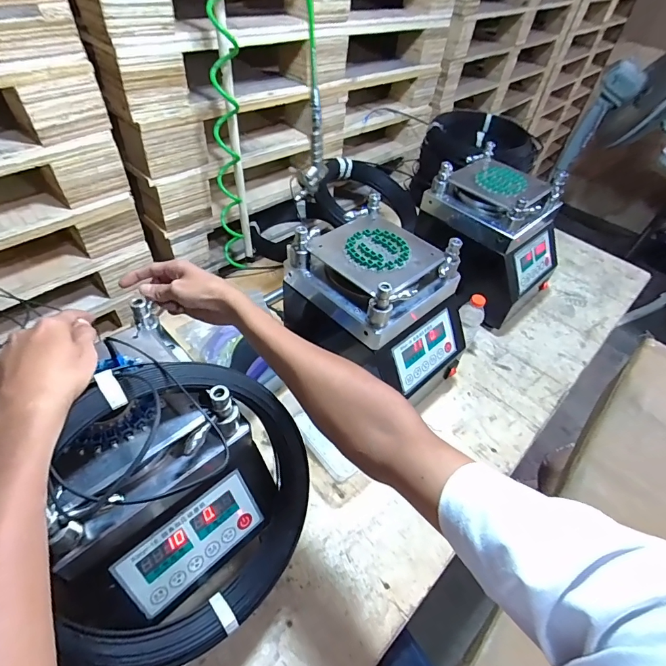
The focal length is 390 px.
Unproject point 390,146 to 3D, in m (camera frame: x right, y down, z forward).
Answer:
(0.196, -0.631, 1.335)

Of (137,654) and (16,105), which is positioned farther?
(16,105)

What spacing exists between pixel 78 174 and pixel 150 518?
25.36 inches

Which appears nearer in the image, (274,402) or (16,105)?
(274,402)

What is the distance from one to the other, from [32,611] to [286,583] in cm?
38.9

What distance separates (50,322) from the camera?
1.208ft

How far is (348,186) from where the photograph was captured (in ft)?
4.666

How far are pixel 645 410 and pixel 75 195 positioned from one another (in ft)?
4.503

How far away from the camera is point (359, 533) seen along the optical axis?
60.5 centimetres

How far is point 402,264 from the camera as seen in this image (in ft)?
2.035

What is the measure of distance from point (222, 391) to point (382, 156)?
1126mm

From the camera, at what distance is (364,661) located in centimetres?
50.4

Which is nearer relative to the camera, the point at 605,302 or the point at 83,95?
the point at 83,95

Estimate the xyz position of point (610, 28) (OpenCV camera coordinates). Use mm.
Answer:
(1438, -1574, 2042)

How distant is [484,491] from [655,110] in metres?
1.851

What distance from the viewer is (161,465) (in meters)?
0.412

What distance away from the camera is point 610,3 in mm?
1713

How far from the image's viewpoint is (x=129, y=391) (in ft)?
1.198

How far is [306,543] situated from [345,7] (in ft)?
3.643

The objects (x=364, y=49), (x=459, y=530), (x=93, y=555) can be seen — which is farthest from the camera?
(x=364, y=49)

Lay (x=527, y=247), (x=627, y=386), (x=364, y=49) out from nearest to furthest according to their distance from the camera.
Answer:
(x=527, y=247) → (x=627, y=386) → (x=364, y=49)

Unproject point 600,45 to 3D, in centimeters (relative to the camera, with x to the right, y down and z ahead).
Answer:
(138.8, -149.3, 205.1)

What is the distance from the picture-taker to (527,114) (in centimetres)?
194.4
